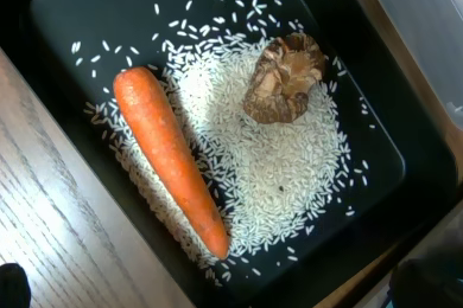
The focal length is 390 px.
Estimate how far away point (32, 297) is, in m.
0.255
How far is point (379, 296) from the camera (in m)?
0.284
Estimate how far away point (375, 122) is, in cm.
27.6
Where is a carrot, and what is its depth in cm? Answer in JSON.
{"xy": [141, 98], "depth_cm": 22.5}
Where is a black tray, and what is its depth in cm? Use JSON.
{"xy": [49, 5], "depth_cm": 24.5}
